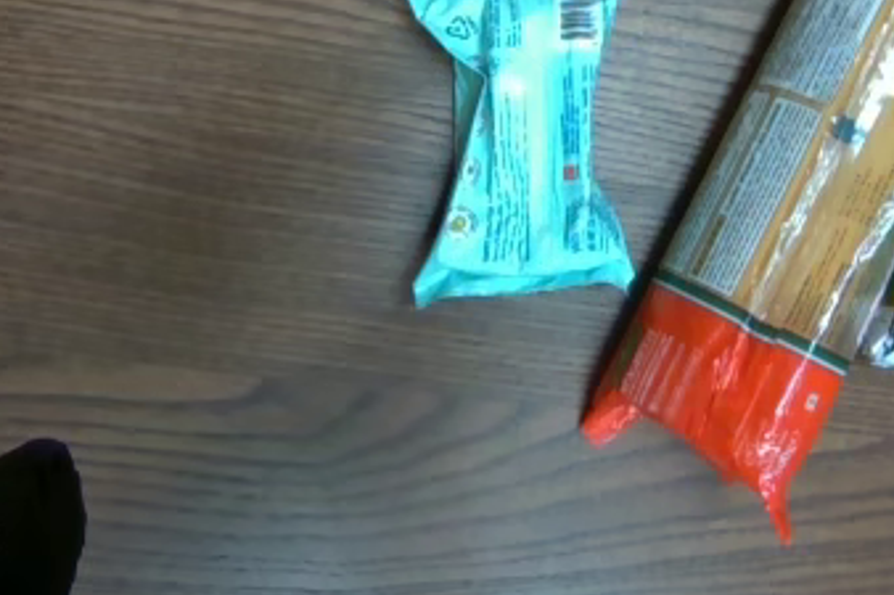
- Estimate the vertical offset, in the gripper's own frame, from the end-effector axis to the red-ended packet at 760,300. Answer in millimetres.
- 95 millimetres down.
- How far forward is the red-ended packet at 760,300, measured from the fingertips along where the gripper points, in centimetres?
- 18.1 centimetres.
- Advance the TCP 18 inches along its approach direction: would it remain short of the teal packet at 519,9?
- No.
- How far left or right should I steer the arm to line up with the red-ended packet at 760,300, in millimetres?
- 84 millimetres to the right.
